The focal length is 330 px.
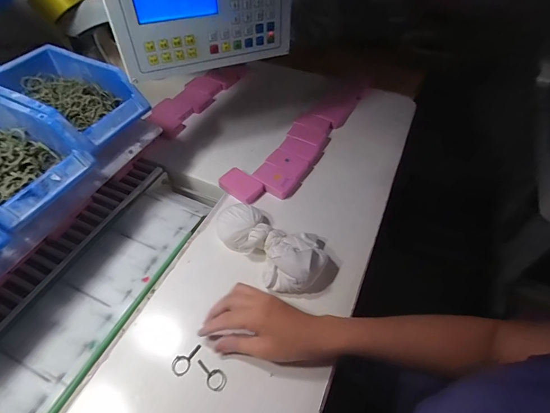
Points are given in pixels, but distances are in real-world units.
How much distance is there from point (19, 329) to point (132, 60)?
369 millimetres

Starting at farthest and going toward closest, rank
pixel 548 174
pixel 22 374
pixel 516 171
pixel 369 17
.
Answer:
1. pixel 516 171
2. pixel 369 17
3. pixel 548 174
4. pixel 22 374

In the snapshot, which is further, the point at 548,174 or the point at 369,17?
the point at 369,17

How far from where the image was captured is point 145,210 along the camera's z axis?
52.6 centimetres

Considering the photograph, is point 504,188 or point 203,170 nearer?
point 203,170

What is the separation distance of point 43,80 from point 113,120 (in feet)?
0.470

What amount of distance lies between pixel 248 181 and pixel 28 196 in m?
0.305

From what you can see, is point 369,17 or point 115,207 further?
point 369,17

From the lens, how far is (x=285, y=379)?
380mm

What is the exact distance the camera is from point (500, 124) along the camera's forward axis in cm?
88.8

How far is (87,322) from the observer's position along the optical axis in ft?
1.331

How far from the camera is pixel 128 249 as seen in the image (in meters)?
0.475

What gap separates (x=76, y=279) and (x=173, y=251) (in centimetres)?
13.0

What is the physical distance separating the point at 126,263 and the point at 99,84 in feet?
0.876

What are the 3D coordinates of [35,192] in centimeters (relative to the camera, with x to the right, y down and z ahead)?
(-26.6, -1.6, 36.1)

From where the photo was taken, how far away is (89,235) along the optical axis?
49.8 cm

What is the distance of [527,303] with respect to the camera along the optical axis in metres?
1.059

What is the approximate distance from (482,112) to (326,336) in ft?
2.729

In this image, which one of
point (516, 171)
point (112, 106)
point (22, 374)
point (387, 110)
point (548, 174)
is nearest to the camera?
point (22, 374)

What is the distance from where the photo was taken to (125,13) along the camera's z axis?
1.307ft

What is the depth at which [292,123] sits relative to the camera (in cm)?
66.6

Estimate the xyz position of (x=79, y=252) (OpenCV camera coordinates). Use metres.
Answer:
(-0.285, 0.067, 0.475)

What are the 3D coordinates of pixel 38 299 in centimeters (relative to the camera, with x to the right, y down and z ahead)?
(-30.7, 12.1, 42.2)
